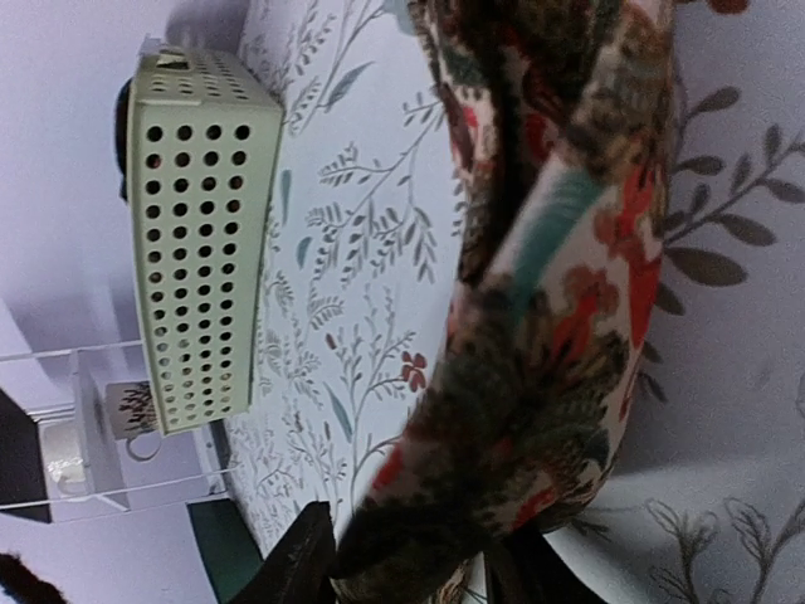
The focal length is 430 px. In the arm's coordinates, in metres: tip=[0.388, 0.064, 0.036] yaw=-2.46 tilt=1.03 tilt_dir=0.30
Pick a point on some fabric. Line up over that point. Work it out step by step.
Fabric: pixel (510, 441)
Where the gripper would land: (492, 484)
Offset right in the picture: about 0.029 m
Offset up in the picture: about 0.032 m
Picture right, in the arm's axes = (cos(yaw), sin(yaw)) = (cos(-2.46), sin(-2.46)) = (-0.777, -0.630)
Picture up, in the arm's axes = (-sin(yaw), cos(yaw)) = (0.630, -0.777)
Move = offset right * picture right + offset up * picture up = 0.029 * (-0.777, -0.630) + 0.032 * (0.630, -0.777) = (-0.002, -0.043) m
Target = tip + move = (0.388, 0.064) + (-0.002, -0.043) = (0.386, 0.021) m
Distance to move = sqrt((-0.002)^2 + (-0.043)^2) = 0.043 m
Lined up before the move (within 0.02 m)? 0.043 >= 0.02, so no
